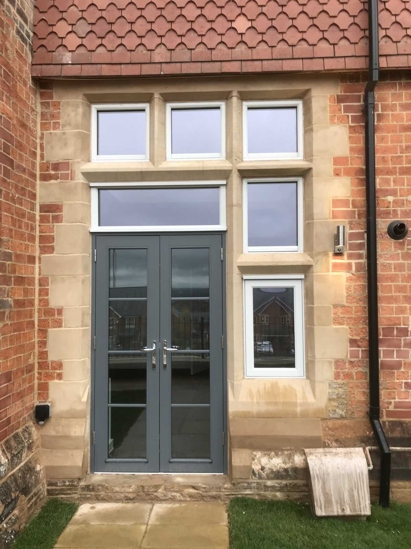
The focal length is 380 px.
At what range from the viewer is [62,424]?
365 cm

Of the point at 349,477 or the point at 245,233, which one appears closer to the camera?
the point at 349,477

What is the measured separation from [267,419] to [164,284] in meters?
1.66

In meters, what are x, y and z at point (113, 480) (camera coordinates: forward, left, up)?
(3.67, 0.90, -2.01)

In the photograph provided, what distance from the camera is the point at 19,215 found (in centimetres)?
343

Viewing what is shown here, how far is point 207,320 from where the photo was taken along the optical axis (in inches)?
152

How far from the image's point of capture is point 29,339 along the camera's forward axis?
11.7 feet

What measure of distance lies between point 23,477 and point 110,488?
79cm

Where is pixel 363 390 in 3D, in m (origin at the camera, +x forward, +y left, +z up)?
(3.61, -1.52, -1.12)

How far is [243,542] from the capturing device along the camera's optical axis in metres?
2.92

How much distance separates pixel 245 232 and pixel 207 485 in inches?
98.0

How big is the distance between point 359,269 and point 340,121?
147cm

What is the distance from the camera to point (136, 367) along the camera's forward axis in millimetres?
3854

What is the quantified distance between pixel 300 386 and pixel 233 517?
1.29m

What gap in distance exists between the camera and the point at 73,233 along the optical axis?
374 centimetres

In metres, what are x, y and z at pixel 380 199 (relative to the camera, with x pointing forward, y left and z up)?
(3.64, -1.69, 0.73)

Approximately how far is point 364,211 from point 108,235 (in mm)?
2576

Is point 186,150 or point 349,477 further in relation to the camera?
point 186,150

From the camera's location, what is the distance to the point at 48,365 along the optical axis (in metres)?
3.71

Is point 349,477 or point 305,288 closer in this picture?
point 349,477

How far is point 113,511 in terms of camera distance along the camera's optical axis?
11.1 feet
